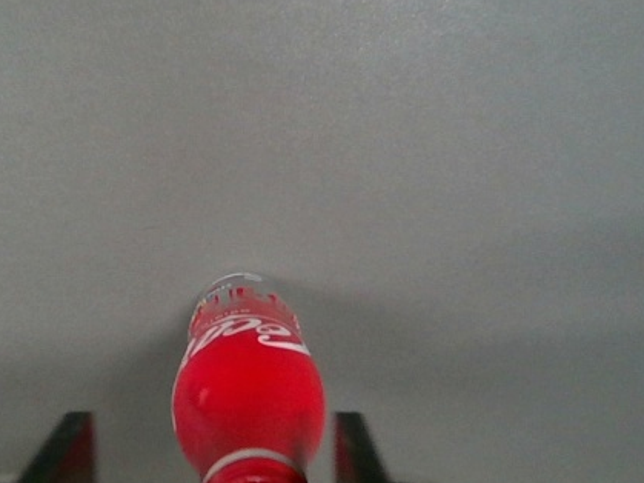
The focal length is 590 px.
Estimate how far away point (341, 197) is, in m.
0.291
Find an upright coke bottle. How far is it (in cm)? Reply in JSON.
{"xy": [251, 402], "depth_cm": 17.1}
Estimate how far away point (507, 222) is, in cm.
29.4
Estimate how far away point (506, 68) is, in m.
0.285
